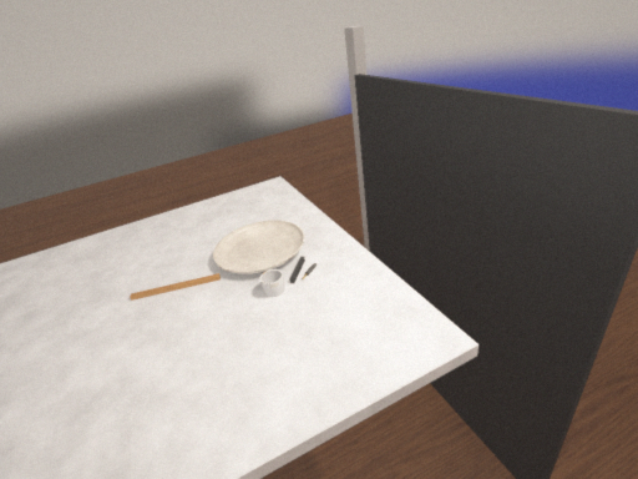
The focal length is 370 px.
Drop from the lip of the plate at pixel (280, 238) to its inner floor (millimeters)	20
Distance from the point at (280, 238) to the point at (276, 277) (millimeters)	179
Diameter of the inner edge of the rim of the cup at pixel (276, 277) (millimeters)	41
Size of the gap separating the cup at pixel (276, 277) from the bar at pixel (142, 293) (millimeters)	125
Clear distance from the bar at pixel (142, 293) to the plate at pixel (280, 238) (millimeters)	13
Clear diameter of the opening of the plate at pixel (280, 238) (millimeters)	219
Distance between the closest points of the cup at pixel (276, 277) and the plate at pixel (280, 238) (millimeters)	27
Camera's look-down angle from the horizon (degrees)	32
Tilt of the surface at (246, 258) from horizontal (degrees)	0
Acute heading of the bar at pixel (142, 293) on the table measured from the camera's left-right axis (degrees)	11
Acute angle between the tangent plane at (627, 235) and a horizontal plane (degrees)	90
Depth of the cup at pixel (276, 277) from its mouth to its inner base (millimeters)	34
